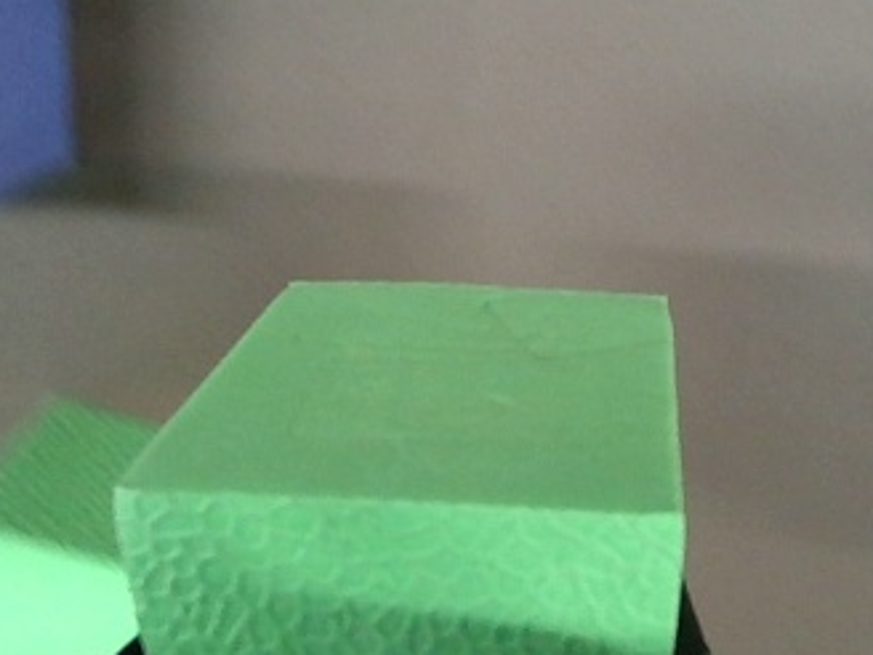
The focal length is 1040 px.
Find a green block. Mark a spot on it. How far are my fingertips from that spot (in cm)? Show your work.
Where the fingertips would meet: pixel (441, 633), depth ≈ 16.4 cm
Green block: pixel (400, 536), depth ≈ 10.9 cm
Ahead = object depth - fingertip depth = 10.9 - 16.4 = -5.5 cm
Right of the fingertips ≈ -0.1 cm
Down from the fingertips ≈ -3.1 cm
Straight-line distance = sqrt(ahead^2 + right^2 + down^2) = sqrt((-5.5)^2 + (-0.1)^2 + (-3.1)^2) = 6.3 cm
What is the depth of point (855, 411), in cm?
27.7
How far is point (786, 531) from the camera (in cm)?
28.9
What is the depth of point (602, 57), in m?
0.252
